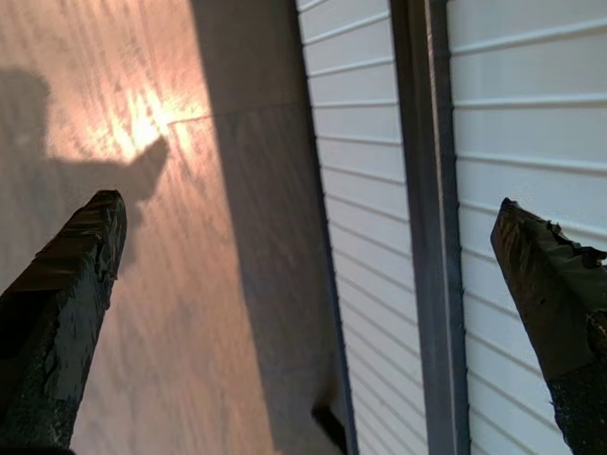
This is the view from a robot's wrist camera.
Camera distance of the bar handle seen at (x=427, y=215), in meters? About 0.231 m.
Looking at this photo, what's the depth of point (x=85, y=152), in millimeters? About 408 mm.
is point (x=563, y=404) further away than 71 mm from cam Yes.
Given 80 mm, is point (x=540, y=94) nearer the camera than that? No.
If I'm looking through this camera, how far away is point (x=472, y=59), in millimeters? About 198 mm.
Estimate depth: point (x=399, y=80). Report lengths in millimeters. About 223 mm.
